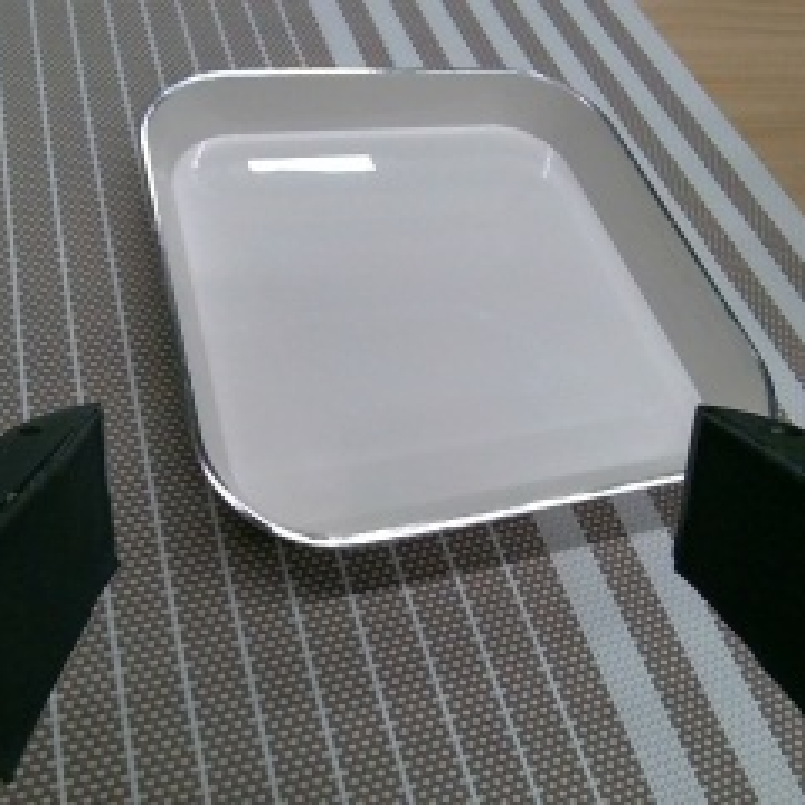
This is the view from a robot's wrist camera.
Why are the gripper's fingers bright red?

The gripper's fingers are black, not bright red.

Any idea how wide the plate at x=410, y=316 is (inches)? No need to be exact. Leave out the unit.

6

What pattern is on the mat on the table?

Light stripes

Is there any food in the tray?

No, the tray is empty.

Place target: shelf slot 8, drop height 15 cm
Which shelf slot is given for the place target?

The place target is shelf slot 8.

